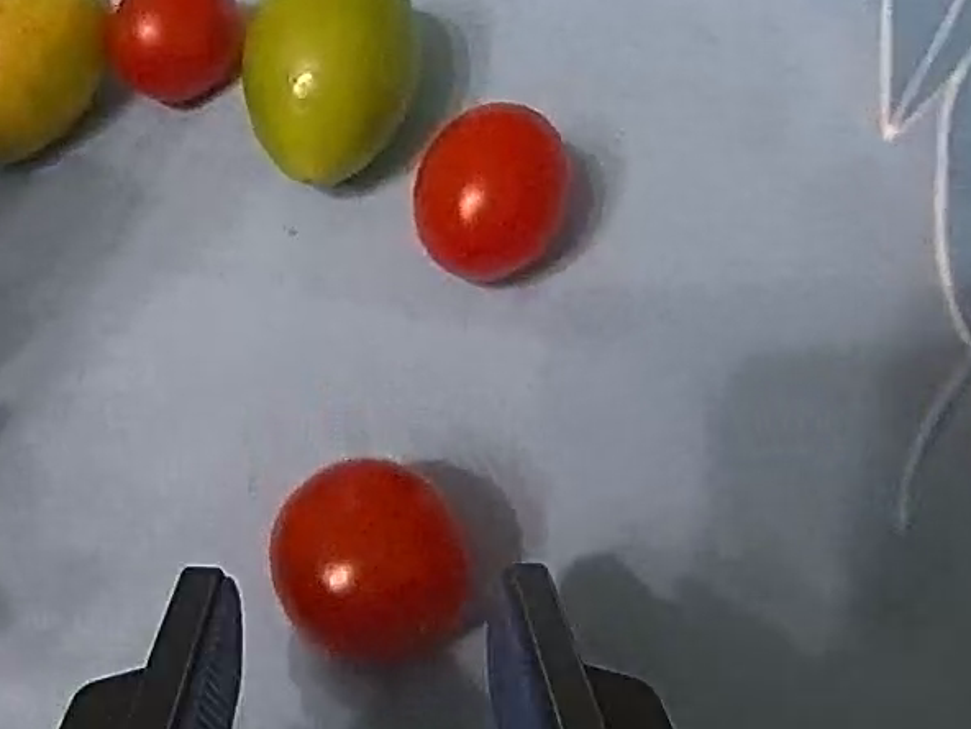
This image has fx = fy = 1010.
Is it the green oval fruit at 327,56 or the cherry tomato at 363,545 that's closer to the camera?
the cherry tomato

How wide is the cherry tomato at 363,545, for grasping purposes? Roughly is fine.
25 mm

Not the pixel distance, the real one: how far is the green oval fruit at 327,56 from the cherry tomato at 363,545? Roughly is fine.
86 mm

